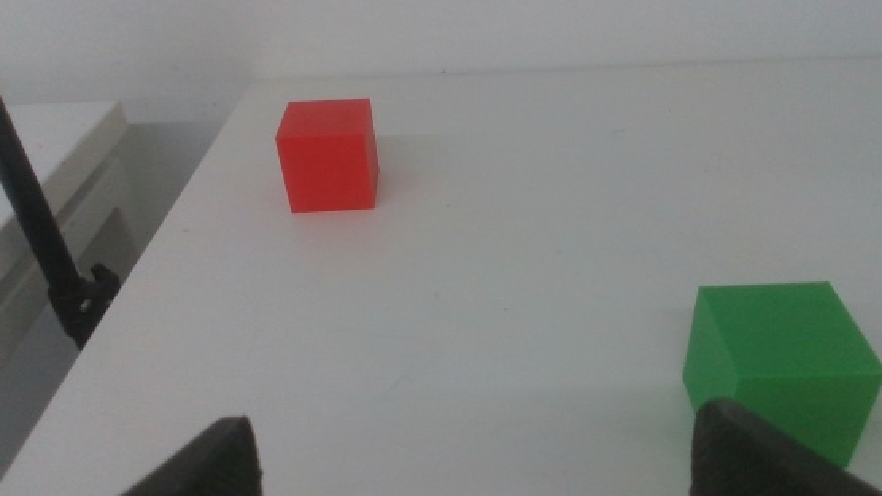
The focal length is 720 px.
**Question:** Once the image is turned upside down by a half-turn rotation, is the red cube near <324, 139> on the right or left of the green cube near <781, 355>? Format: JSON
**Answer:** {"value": "right"}

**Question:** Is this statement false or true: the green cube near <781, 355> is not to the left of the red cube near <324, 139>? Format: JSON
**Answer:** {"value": "true"}

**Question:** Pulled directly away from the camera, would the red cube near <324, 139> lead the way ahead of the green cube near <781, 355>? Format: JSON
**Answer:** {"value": "yes"}

